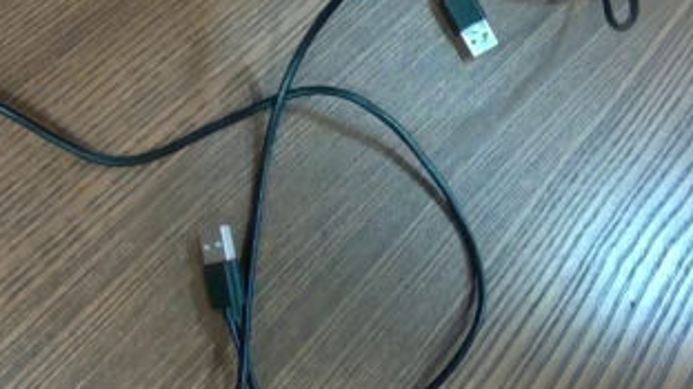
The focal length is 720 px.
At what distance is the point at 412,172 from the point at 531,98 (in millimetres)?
73

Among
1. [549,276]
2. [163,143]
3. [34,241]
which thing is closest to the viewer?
[34,241]

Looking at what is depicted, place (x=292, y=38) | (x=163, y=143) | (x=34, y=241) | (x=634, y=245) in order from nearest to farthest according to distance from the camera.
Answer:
(x=34, y=241), (x=163, y=143), (x=292, y=38), (x=634, y=245)

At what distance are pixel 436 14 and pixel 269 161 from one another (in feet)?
0.344

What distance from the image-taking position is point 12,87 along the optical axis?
9.56 inches

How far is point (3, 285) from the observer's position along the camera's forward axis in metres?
0.231

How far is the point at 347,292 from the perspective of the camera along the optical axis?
27.6 centimetres

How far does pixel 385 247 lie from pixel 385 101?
0.061 meters

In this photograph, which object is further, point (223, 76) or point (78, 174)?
point (223, 76)

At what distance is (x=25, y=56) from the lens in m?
0.246

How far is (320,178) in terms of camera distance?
280 mm

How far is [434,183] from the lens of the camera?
299 mm

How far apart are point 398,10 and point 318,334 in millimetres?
140

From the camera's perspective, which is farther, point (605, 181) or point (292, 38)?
point (605, 181)

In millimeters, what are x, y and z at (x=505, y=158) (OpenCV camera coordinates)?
(69, -16, 316)

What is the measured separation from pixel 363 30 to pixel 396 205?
7.4 cm

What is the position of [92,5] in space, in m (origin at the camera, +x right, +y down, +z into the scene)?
(-0.091, -0.068, 0.258)

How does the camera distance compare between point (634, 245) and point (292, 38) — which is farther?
point (634, 245)

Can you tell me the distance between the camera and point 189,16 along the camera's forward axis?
27.1 cm

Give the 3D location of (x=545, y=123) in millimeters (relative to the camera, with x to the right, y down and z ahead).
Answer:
(90, -32, 327)

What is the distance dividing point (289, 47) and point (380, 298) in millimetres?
105

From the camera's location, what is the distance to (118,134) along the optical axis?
0.832 ft

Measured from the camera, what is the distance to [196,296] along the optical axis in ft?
0.832
